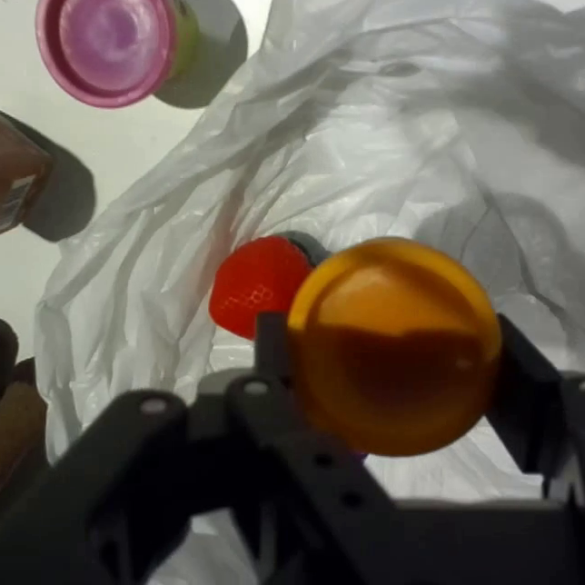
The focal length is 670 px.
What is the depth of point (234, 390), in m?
0.124
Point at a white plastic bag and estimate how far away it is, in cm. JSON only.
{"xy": [438, 114], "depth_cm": 26.3}
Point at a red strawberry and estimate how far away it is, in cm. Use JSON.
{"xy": [261, 274], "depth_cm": 26.7}
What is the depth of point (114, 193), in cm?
31.0
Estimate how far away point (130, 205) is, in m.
0.258
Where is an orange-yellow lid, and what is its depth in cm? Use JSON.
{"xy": [393, 329], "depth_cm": 15.1}
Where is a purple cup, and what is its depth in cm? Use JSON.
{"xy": [107, 24], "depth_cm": 23.3}
